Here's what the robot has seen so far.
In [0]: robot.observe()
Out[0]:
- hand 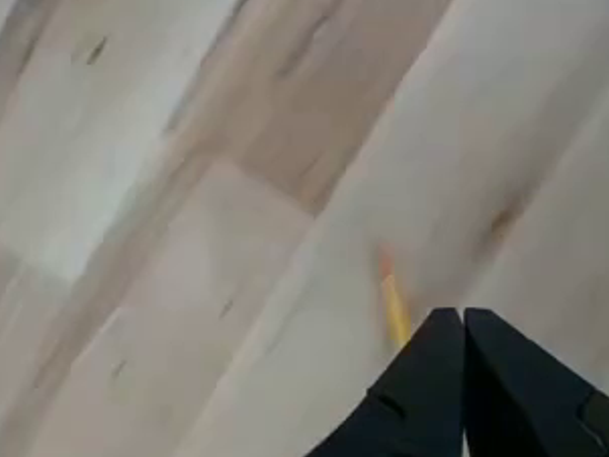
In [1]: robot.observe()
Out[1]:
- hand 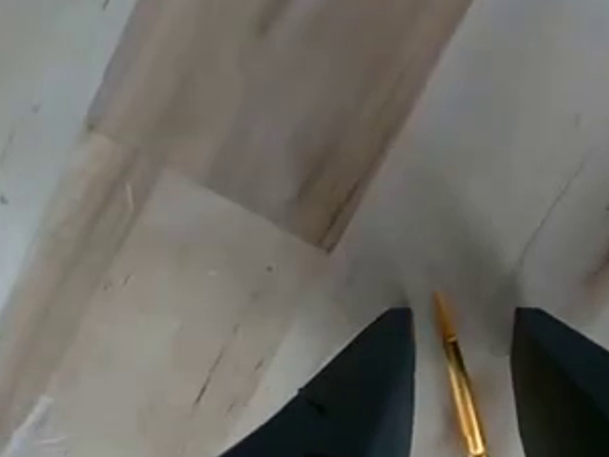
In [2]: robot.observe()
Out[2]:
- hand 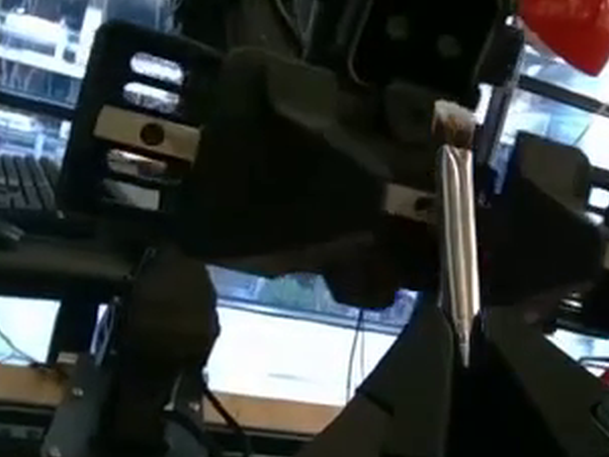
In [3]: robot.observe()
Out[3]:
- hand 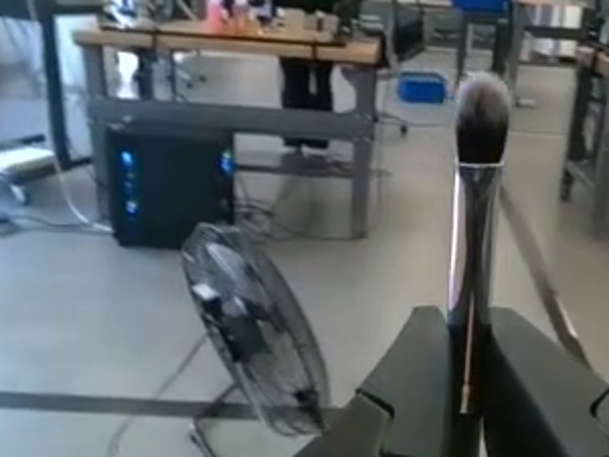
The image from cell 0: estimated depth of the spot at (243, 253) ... 17.2 centimeters
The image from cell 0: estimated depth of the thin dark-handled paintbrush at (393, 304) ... 17.0 centimeters
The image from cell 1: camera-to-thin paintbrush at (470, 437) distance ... 11.1 centimeters
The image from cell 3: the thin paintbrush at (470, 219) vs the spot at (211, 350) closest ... the thin paintbrush at (470, 219)
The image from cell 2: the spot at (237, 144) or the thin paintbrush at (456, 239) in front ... the thin paintbrush at (456, 239)
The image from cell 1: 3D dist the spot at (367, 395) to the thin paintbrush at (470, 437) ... 4.8 centimeters
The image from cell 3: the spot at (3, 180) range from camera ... 339.5 centimeters
